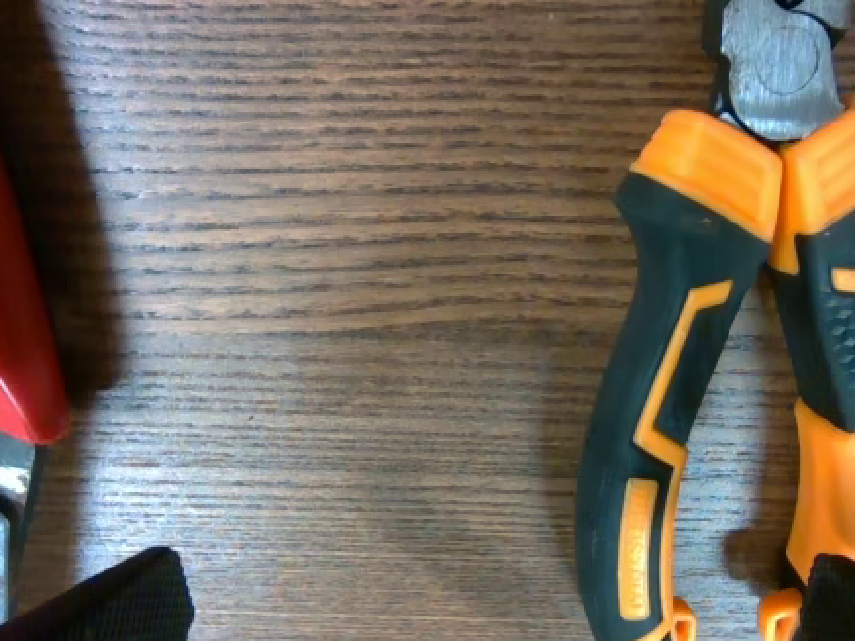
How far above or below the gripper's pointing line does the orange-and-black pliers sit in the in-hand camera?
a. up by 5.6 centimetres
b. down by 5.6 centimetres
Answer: a
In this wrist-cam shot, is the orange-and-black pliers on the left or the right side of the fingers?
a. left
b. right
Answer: b
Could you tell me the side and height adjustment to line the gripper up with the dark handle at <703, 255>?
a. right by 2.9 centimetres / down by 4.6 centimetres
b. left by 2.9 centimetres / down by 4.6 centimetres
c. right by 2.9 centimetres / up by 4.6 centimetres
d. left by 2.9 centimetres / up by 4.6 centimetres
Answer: c
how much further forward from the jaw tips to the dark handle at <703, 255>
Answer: 1.5 centimetres
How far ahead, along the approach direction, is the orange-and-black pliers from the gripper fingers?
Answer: 1.7 centimetres
